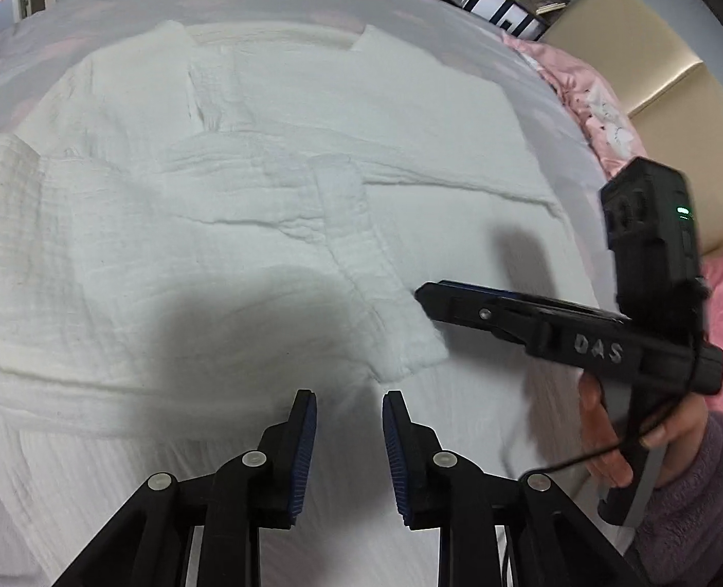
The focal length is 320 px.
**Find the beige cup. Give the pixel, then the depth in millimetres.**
The camera can't see the beige cup from here.

**Point to a sleeve, then give the depth in millimetres.**
(379, 288), 166 mm

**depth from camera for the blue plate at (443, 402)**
I can't spot any blue plate.

**How far apart, point to point, are pixel (261, 109) and the white crinkled garment at (224, 216)?**
Around 97 mm.

